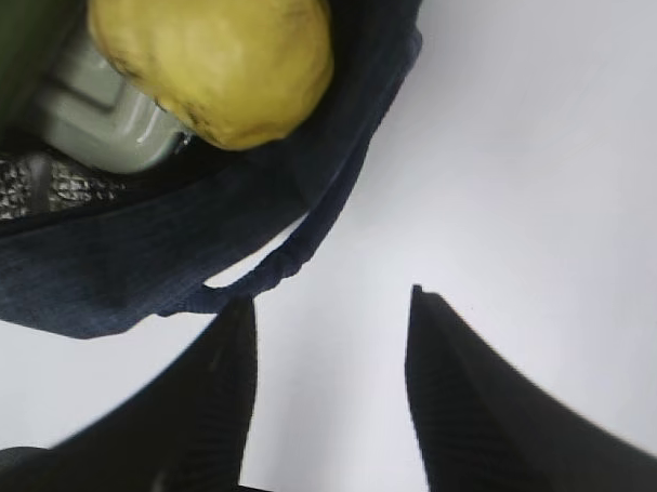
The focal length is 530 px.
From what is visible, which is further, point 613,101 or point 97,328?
point 613,101

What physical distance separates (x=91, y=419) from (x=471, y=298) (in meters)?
0.230

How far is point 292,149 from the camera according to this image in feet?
0.603

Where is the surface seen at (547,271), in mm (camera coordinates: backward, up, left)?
(-281, -14, -116)

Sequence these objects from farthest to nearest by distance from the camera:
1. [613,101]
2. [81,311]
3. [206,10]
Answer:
1. [613,101]
2. [81,311]
3. [206,10]

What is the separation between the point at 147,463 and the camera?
0.064 meters

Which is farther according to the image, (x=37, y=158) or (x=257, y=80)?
(x=37, y=158)

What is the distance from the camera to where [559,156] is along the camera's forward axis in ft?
0.878

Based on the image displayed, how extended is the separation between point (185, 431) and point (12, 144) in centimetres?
18.6

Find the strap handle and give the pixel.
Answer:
(275,265)

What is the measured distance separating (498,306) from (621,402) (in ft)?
0.286

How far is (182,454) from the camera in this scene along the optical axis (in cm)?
6.6

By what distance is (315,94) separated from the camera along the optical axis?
0.163 meters

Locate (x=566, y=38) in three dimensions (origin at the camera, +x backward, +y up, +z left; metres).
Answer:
(-0.255, 0.101, -0.116)

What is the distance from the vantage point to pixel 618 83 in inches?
10.15

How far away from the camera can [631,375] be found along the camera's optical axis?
11.44 inches

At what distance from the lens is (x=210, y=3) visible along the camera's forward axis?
144 millimetres

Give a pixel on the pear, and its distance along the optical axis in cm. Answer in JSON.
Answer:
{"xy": [214, 58], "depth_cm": 14.5}

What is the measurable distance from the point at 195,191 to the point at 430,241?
0.437 feet
